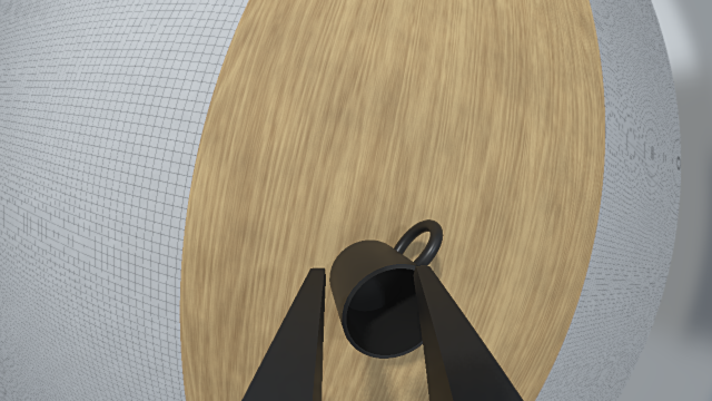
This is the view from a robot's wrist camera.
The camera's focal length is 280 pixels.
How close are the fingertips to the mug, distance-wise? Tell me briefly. 5.2 in in a straight line.
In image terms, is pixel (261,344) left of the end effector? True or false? True.
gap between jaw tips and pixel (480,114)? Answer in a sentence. I estimate 8.8 in.
